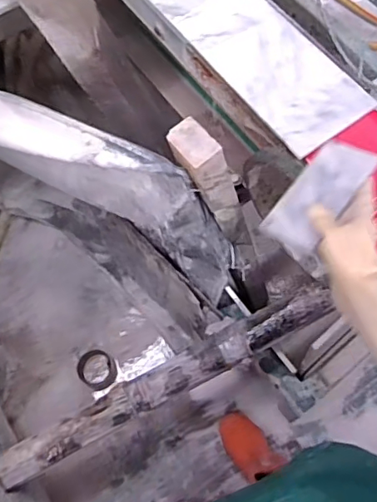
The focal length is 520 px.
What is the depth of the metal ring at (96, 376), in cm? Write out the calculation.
Endpoints: (96, 348), (96, 392)
Physical size ≈ 11.0 cm
Size in pixels = 392 - 348 = 44 px
Depth = focal length * physical size / size in pixels = 520 * 11.0 / 44 = 130.0 cm
